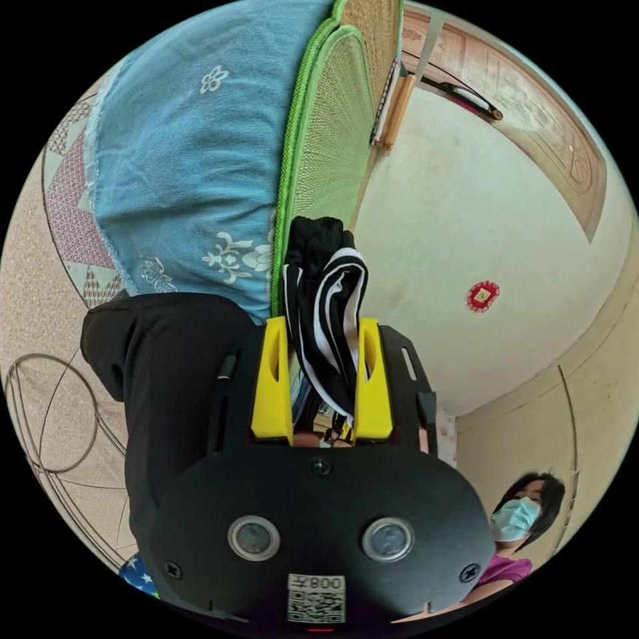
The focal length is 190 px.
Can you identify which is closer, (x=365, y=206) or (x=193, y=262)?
(x=193, y=262)

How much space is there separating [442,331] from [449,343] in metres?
0.296

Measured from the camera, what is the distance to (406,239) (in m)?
1.690

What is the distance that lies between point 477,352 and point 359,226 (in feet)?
8.464

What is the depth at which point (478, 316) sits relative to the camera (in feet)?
6.470

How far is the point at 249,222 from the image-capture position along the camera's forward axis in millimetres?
270

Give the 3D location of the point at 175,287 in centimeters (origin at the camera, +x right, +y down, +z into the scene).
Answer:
(-39.2, -10.4, 40.8)

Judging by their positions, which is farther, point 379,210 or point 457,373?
point 457,373

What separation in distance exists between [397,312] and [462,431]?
318.0 centimetres

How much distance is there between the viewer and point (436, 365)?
2.763 meters

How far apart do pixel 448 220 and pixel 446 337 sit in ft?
5.308

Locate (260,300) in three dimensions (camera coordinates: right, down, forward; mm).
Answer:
(-135, -59, 405)

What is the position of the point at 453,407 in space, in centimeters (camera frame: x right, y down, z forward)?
(294.4, 178.0, 332.2)

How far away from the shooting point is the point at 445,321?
218.1 centimetres

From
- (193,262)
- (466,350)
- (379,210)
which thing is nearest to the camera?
(193,262)

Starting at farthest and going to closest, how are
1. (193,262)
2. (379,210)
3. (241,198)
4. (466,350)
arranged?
(466,350), (379,210), (193,262), (241,198)

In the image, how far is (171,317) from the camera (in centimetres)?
24.9

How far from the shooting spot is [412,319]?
233.1cm

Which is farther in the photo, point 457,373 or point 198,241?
point 457,373

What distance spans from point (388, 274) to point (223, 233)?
2.028 m

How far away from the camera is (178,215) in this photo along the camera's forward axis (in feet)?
0.765

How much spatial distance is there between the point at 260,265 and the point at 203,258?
0.117 metres

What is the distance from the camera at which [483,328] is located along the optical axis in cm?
205.1
